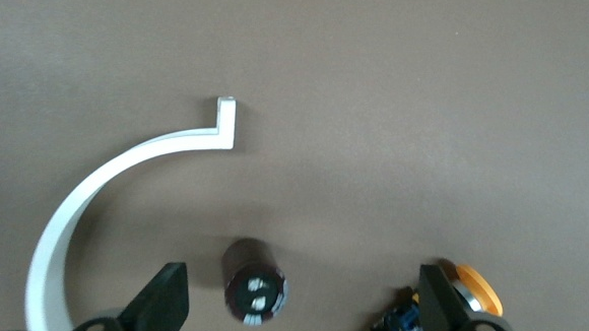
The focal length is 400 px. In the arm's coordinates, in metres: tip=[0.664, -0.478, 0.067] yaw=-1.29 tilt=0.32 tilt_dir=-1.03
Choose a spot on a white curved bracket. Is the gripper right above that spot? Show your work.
White curved bracket: at (46, 307)
Spot straight below the gripper: (273, 243)
Error right in the image ≈ -0.110 m
Error up in the image ≈ -0.015 m
Image right, in the arm's axes = (cos(yaw), sin(yaw)) = (cos(-1.29), sin(-1.29)) = (0.277, -0.961)
Image up, in the arm's axes = (-sin(yaw), cos(yaw)) = (0.961, 0.277)
Move = error right · image right + error up · image up = -0.110 · (0.277, -0.961) + (-0.015) · (0.961, 0.277) = (-0.045, 0.102) m
Target = tip + move = (0.664, -0.478) + (-0.045, 0.102) = (0.619, -0.376) m
Length of the move = √((-0.045)² + 0.102²) = 0.111 m
Lined up (within 0.02 m)? 0.111 ≥ 0.02, so no
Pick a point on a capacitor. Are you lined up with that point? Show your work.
Capacitor: at (256, 285)
Spot straight below the gripper: (273, 243)
Error right in the image ≈ -0.016 m
Error up in the image ≈ -0.008 m
Image right, in the arm's axes = (cos(yaw), sin(yaw)) = (cos(-1.29), sin(-1.29)) = (0.277, -0.961)
Image up, in the arm's axes = (-sin(yaw), cos(yaw)) = (0.961, 0.277)
Move = error right · image right + error up · image up = -0.016 · (0.277, -0.961) + (-0.008) · (0.961, 0.277) = (-0.012, 0.013) m
Target = tip + move = (0.664, -0.478) + (-0.012, 0.013) = (0.652, -0.465) m
Length of the move = √((-0.012)² + 0.013²) = 0.018 m
Lined up (within 0.02 m)? 0.018 < 0.02, so yes
